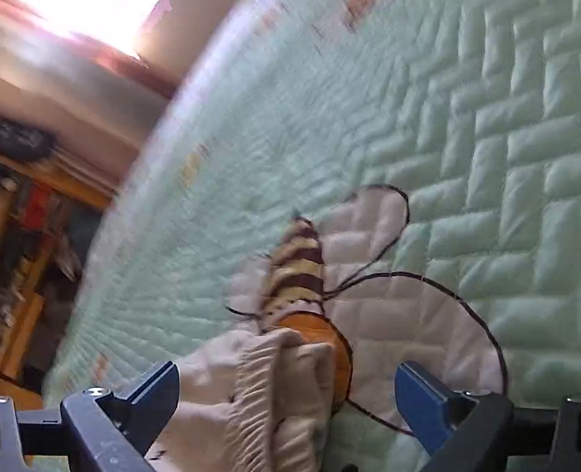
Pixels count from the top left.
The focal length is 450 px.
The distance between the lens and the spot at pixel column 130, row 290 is 0.694m.
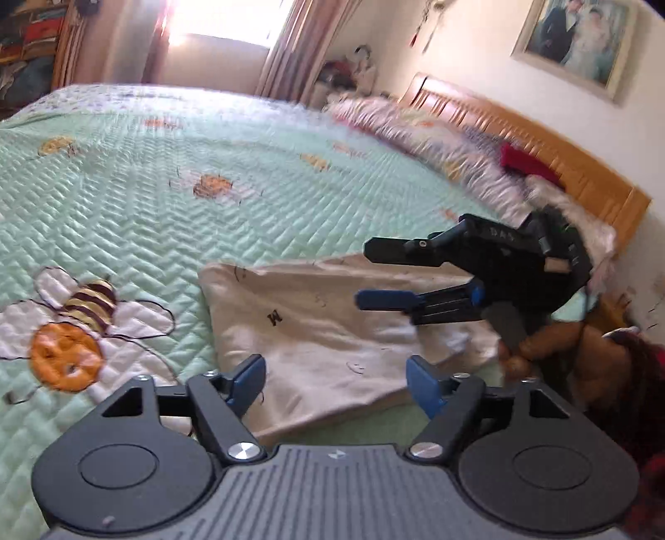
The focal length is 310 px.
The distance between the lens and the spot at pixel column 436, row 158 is 1.228m.
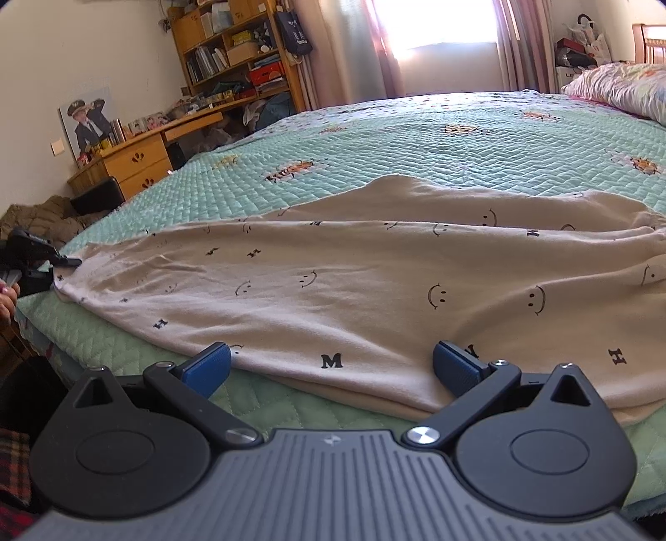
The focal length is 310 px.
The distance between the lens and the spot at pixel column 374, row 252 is 0.207m.
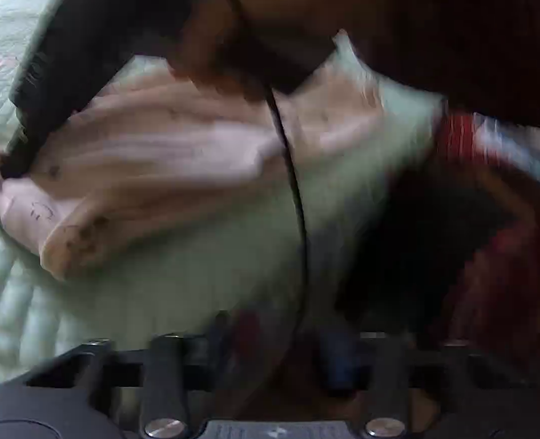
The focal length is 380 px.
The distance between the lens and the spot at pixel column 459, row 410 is 0.060m.
